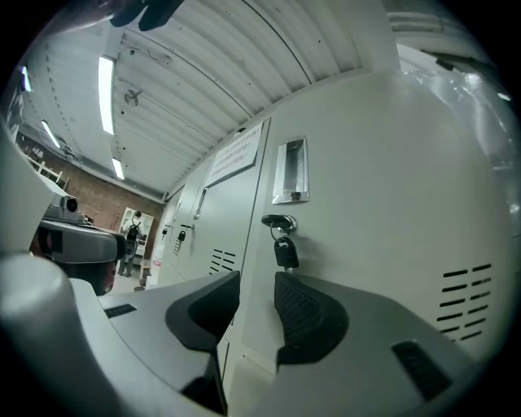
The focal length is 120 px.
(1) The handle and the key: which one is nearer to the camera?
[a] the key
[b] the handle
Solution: [a]
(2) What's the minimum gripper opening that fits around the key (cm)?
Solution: 2.0 cm
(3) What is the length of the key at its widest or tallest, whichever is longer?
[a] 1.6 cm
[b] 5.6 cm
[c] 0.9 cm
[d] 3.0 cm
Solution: [d]
